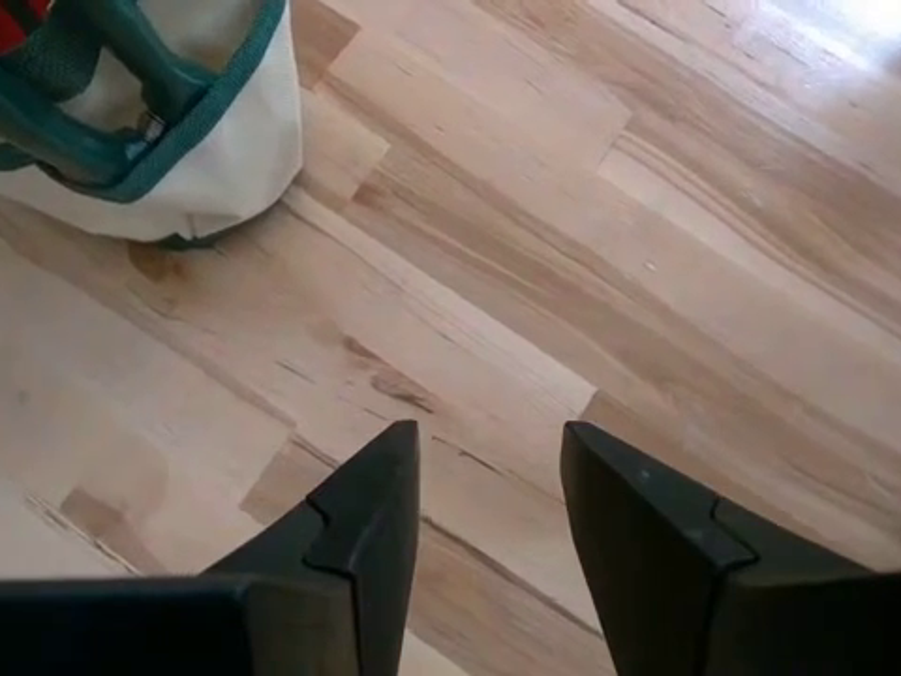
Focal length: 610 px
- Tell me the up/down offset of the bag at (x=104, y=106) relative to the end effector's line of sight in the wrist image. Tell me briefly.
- A correction of 58 mm up.
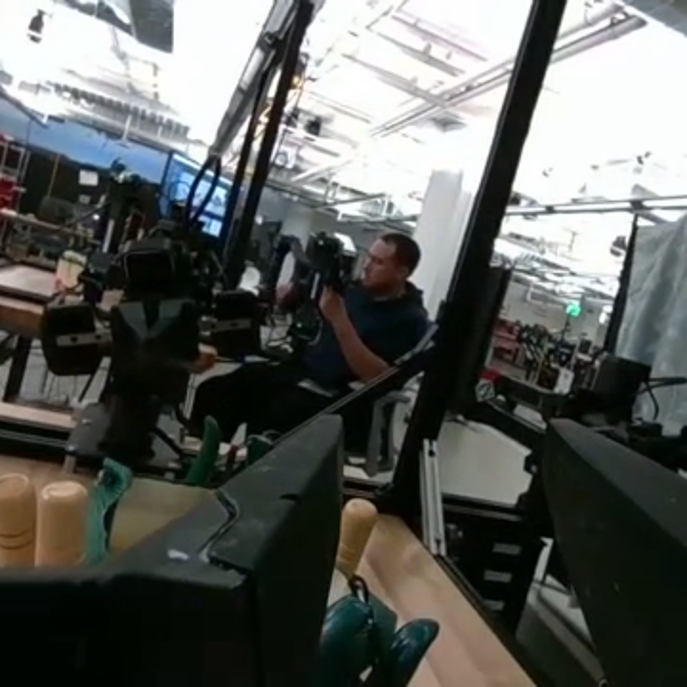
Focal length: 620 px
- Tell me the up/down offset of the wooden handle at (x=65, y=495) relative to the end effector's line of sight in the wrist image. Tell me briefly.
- A correction of 71 mm down.
